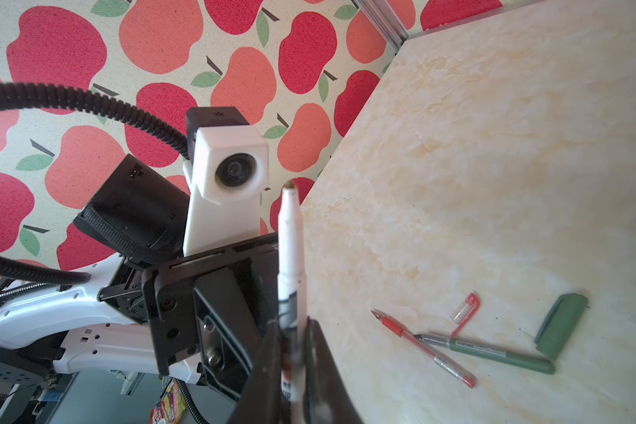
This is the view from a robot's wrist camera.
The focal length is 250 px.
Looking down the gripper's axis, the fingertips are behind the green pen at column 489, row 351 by 8.8 cm.
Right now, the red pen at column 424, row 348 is 28.2 cm from the gripper tips.
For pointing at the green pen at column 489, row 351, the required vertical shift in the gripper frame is down.
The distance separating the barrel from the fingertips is 1.6 cm.
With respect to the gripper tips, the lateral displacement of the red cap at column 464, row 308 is 20.0 cm to the right.
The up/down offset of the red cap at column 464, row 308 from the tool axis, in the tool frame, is 15.0 cm down.
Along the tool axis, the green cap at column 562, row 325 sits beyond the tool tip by 7.9 cm.
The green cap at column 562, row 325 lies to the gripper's right.
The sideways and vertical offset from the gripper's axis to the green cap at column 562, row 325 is 23.6 cm to the right and 10.5 cm down.
